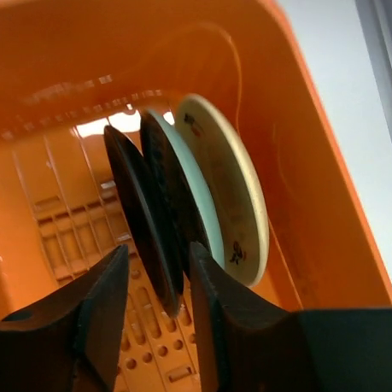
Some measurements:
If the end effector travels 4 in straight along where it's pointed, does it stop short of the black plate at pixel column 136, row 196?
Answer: no
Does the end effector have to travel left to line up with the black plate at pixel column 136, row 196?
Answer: yes
